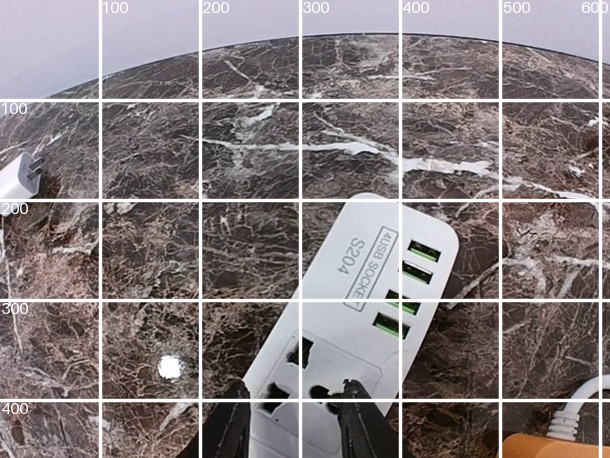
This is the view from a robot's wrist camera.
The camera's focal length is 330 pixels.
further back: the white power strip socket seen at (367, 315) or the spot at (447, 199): the spot at (447, 199)
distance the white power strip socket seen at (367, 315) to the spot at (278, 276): 0.055 meters
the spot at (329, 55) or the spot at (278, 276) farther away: the spot at (329, 55)
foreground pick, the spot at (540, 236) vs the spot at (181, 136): the spot at (540, 236)
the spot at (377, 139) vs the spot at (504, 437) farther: the spot at (377, 139)
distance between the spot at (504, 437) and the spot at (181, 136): 0.253 meters
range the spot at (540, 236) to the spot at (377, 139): 0.108 meters
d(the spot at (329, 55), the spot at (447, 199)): 0.150 meters
